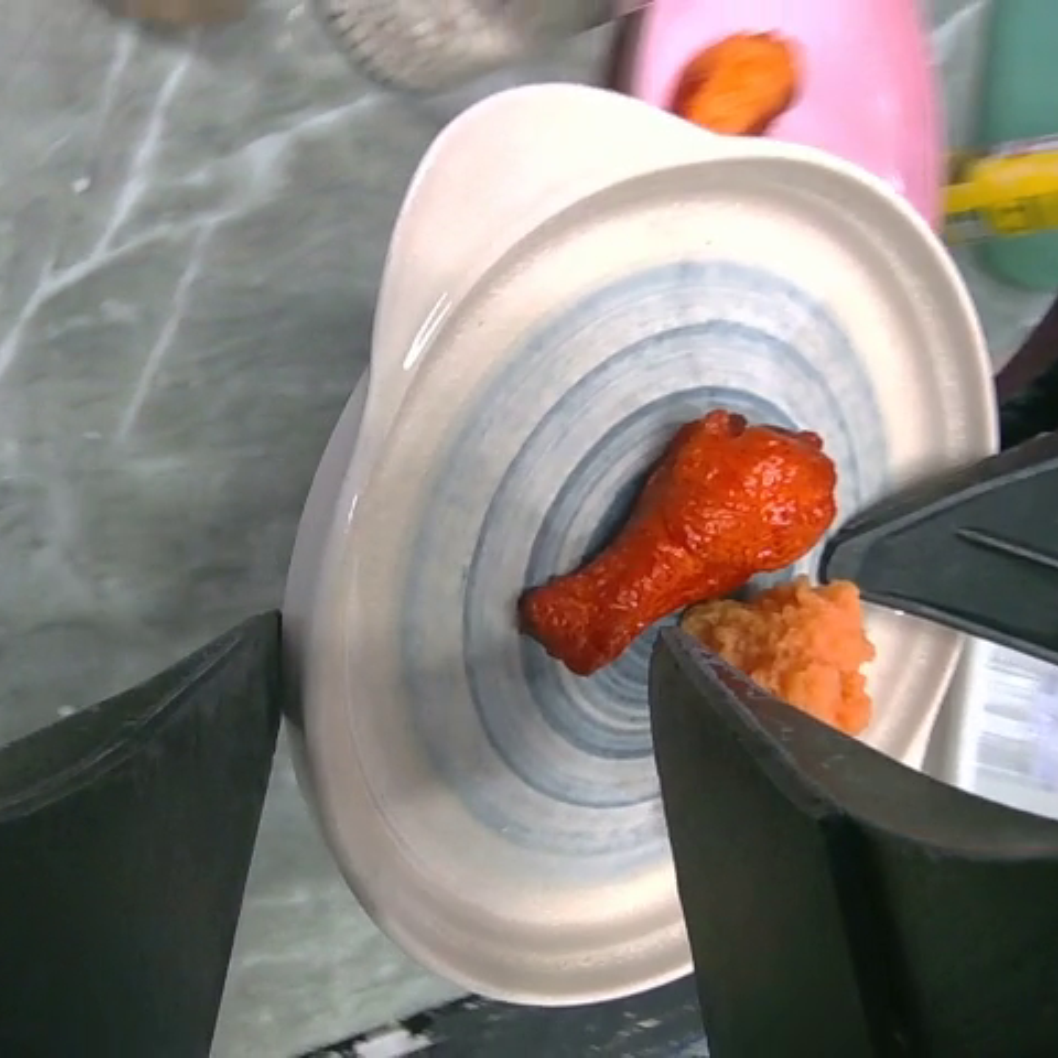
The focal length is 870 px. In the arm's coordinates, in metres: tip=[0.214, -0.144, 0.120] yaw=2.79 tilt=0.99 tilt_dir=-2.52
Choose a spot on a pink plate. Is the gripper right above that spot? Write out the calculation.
Pink plate: at (867, 109)
Where the gripper would land: (439, 628)
Offset right in the picture ≈ 0.282 m
Offset up in the picture ≈ 0.177 m
Picture right, in the arm's axes = (cos(yaw), sin(yaw)) = (cos(2.79), sin(2.79)) = (-0.939, 0.344)
Picture up, in the arm's axes = (-sin(yaw), cos(yaw)) = (-0.344, -0.939)
Move = offset right × picture right + offset up × picture up = 0.282 × (-0.939, 0.344) + 0.177 × (-0.344, -0.939) = (-0.326, -0.069) m
Goal = tip + move = (0.214, -0.144) + (-0.326, -0.069) = (-0.112, -0.213) m
Distance to move = √((-0.326)² + (-0.069)²) = 0.333 m
Lined up (within 0.02 m)? 0.333 ≥ 0.02, so no
